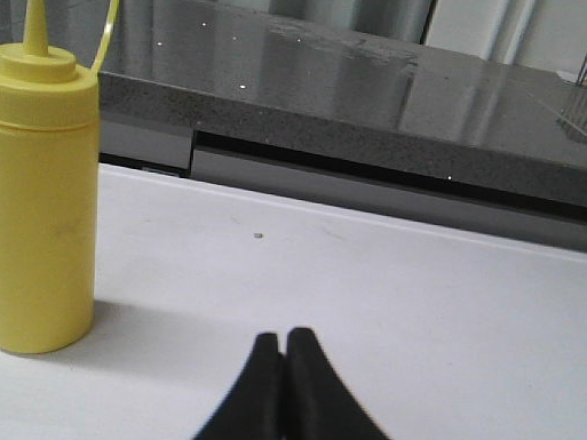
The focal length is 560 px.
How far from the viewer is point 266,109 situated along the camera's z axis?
543 mm

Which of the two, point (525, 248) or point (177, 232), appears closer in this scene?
point (177, 232)

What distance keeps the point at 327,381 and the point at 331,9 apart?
3.696 ft

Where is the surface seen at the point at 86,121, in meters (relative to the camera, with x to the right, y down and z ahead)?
(-0.106, -0.050, 0.288)

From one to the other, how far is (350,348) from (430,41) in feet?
2.897

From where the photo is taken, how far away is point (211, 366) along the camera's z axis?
35.6 cm

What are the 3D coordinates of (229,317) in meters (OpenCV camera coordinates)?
(-0.046, 0.070, 0.403)

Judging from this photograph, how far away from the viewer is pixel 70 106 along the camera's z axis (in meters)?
0.276

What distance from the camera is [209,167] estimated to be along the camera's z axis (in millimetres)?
590

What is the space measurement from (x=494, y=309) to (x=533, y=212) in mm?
175

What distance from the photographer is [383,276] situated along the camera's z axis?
495 millimetres

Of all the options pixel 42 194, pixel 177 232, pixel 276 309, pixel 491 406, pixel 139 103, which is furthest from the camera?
pixel 139 103

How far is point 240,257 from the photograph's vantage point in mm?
476

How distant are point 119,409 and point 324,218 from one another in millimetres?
305

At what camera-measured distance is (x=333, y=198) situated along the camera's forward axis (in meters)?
0.602

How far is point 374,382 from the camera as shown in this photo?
1.227 feet

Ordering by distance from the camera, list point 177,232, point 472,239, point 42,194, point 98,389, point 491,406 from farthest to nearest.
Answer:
1. point 472,239
2. point 177,232
3. point 491,406
4. point 98,389
5. point 42,194

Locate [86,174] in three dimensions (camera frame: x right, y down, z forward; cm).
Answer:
(-11.1, -2.5, 30.1)

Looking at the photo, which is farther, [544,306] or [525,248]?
[525,248]

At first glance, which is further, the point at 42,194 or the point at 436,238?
the point at 436,238

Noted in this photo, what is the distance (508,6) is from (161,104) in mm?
816

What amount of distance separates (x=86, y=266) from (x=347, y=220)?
0.305 m

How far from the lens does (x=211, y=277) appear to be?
44.3cm
